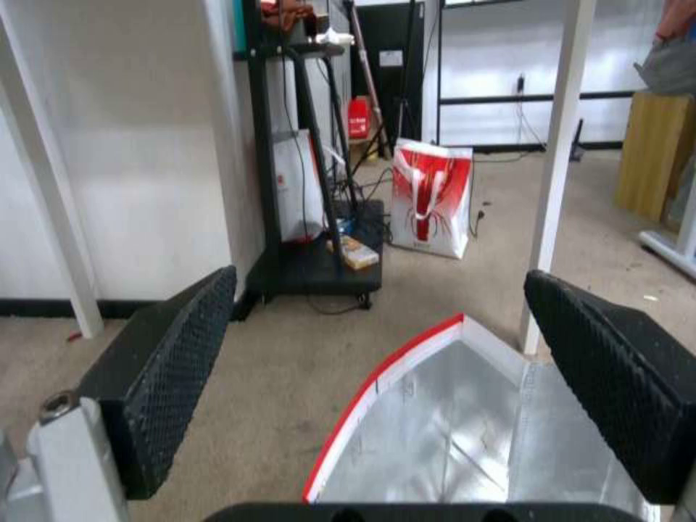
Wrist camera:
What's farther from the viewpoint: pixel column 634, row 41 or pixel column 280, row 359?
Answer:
pixel column 634, row 41
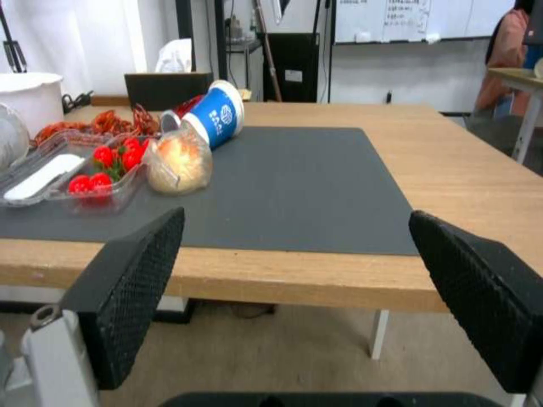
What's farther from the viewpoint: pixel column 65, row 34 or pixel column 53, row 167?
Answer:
pixel column 65, row 34
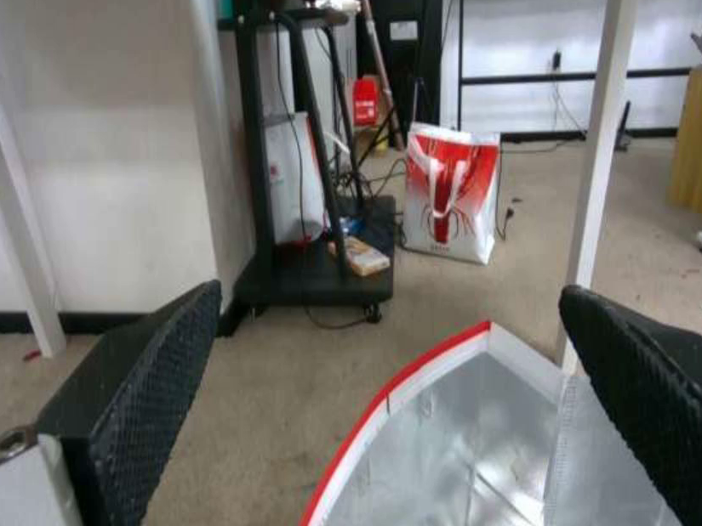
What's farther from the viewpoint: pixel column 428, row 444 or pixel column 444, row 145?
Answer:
pixel column 444, row 145
